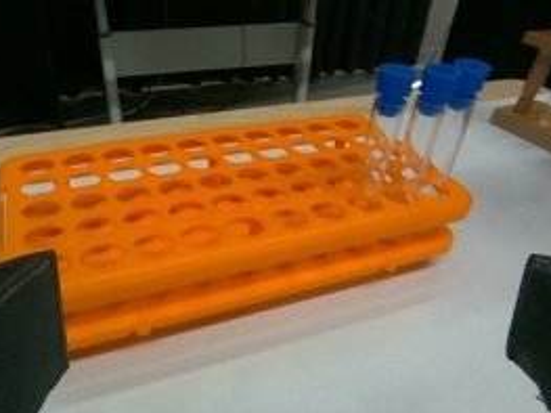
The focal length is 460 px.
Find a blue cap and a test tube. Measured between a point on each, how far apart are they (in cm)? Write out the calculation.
Blue cap: pixel (438, 74), depth ≈ 20.0 cm
Test tube: pixel (476, 68), depth ≈ 21.4 cm
Difference across the image ≈ 2.6 cm
Depth difference = 21.4 − 20.0 = 1.4 cm
Distance = √(difference across the image² + depth difference²) = √(2.6² + 1.4²) = 3.0 cm
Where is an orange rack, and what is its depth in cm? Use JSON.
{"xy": [197, 225], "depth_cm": 21.8}
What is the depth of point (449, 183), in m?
0.259
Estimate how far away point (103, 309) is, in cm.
20.2
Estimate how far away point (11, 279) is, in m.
0.074
